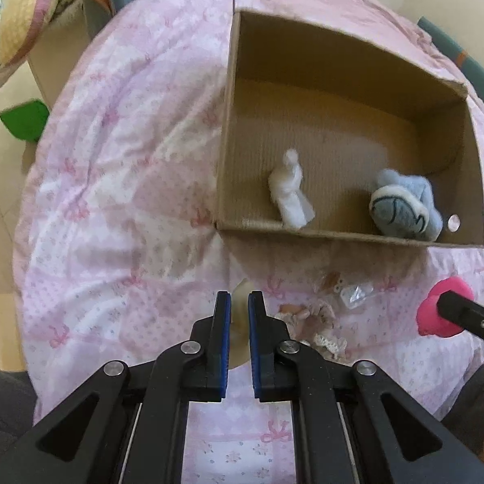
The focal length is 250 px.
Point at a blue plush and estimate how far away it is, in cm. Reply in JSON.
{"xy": [402, 206], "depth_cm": 19.5}
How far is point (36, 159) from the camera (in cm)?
22.2
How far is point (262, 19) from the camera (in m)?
0.15
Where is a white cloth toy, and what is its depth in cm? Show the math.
Pixel: (290, 190)
Edge pixels: (270, 195), (300, 187)
Size in the image = √((300 - 270)² + (195 - 187)²) = 31 px
Actual size ≈ 3.0 cm
Distance = focal length · actual size / size in the image = 250 · 3.0 / 31 = 24.2 cm
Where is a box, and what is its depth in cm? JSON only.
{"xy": [347, 235], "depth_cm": 15.2}
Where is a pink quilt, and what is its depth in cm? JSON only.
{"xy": [112, 184], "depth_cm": 22.3}
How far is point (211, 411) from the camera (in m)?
0.16
